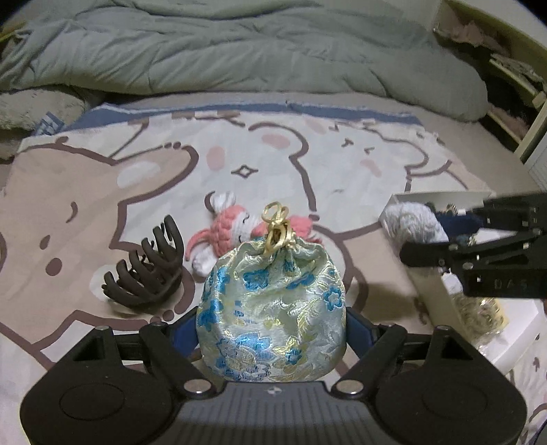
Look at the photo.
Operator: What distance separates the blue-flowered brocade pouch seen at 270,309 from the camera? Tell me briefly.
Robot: I'd say 12.2 cm.
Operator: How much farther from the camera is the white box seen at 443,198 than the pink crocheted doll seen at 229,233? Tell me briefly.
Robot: by 11.5 cm
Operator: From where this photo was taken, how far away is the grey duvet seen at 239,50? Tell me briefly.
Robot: About 53.6 cm from the camera.
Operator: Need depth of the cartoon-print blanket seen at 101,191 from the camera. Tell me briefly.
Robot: 29.7 cm or so.
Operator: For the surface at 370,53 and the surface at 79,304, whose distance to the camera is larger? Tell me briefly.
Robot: The surface at 370,53 is the more distant one.
